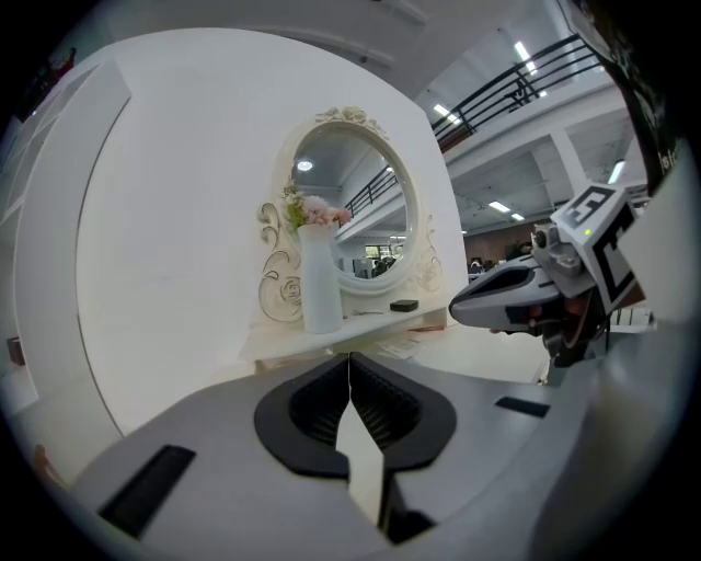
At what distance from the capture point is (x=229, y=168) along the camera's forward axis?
340 mm

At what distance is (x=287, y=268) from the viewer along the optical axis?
0.399 m

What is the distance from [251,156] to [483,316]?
1.926ft

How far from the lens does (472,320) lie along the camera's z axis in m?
0.128

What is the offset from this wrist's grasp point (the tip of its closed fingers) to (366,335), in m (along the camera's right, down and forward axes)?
(0.041, 0.114, 0.340)

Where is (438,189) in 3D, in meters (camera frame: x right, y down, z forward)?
(0.444, -0.435, 0.703)

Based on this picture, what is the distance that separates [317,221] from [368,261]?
23.5 cm

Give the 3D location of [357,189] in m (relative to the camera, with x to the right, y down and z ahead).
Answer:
(0.030, -0.300, 0.524)

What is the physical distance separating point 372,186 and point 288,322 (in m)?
0.523

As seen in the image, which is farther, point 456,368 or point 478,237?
point 478,237

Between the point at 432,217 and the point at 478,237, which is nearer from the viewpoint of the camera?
the point at 432,217

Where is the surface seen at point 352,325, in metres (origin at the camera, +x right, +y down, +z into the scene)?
(0.007, 0.114, 0.374)

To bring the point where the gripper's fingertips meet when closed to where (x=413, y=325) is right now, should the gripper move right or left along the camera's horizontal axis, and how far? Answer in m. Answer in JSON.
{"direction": "right", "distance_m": 0.216}

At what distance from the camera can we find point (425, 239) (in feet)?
1.970

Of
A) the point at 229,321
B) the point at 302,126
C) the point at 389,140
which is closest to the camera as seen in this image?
the point at 229,321

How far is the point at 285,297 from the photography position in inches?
14.94

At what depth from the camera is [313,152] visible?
0.454m

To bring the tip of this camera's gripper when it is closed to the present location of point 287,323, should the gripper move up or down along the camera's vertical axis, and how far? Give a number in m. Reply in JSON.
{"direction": "down", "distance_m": 0.064}

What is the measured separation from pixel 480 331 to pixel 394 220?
46.7 cm

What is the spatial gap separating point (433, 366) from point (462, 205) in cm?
512.4

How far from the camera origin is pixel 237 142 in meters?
0.341

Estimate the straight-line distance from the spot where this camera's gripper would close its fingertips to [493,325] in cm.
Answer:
11.6

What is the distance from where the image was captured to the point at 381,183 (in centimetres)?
56.5

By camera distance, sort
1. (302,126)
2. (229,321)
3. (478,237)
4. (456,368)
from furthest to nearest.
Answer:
(478,237) > (302,126) > (229,321) > (456,368)

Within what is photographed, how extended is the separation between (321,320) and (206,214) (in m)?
0.391

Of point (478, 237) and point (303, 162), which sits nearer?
point (303, 162)

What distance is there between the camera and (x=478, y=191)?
129.75 inches
